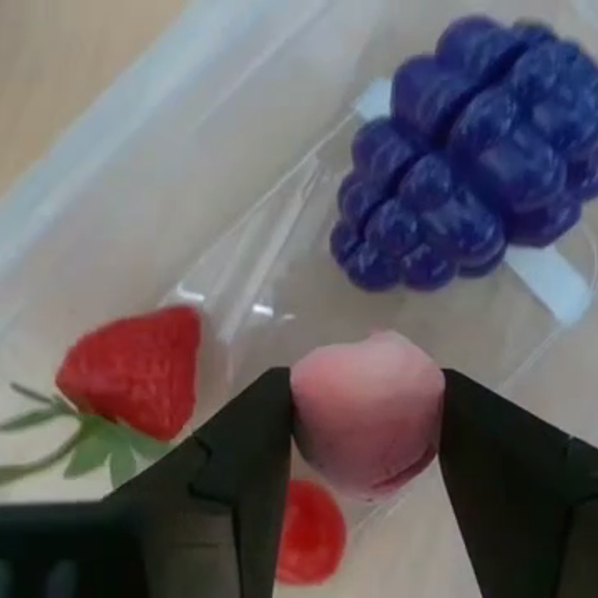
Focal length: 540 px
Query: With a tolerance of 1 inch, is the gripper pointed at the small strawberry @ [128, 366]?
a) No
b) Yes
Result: a
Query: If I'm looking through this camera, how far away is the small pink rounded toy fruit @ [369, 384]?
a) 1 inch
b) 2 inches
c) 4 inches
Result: c
